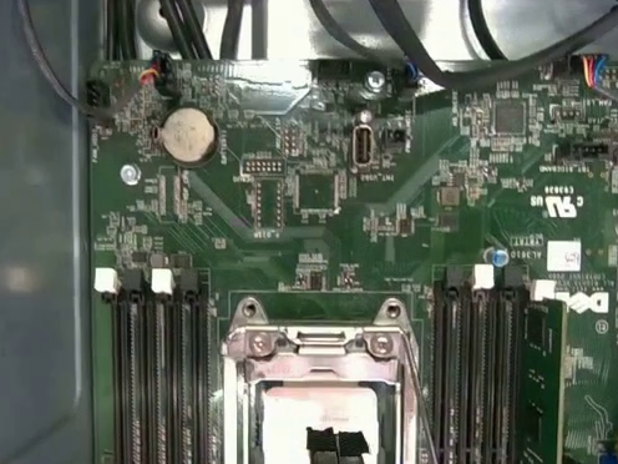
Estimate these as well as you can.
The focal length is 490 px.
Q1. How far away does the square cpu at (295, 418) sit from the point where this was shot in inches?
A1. 7.2 inches

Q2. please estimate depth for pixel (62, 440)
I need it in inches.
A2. 6.8 inches

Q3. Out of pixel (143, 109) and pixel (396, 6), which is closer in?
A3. pixel (396, 6)

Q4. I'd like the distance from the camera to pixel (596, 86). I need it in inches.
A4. 6.9 inches

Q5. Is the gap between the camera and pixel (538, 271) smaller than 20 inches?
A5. yes

